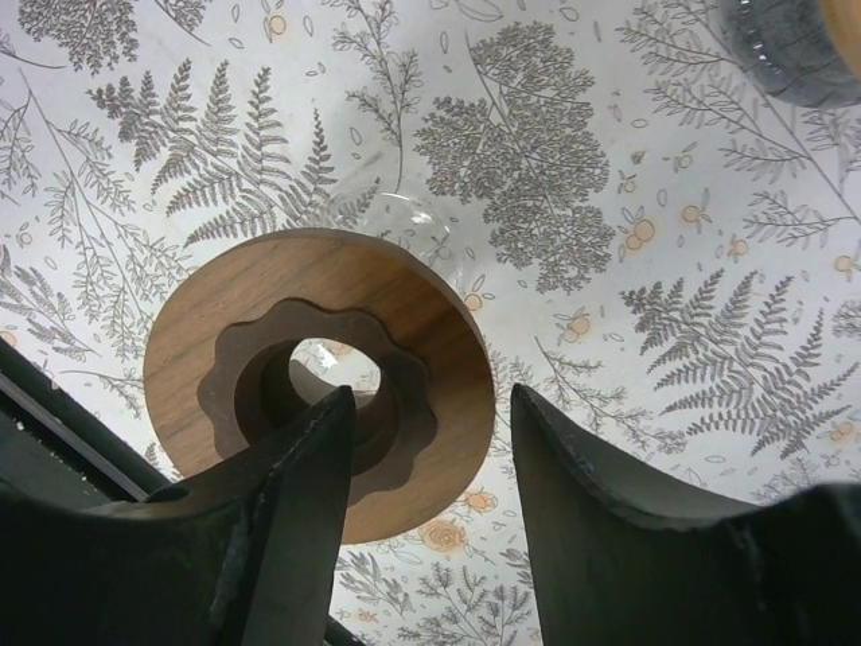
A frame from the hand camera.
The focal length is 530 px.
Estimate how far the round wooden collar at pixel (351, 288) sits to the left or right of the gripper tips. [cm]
I'd say 1.9 cm left.

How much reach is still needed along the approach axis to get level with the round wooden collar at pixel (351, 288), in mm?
The round wooden collar at pixel (351, 288) is 12 mm ahead.

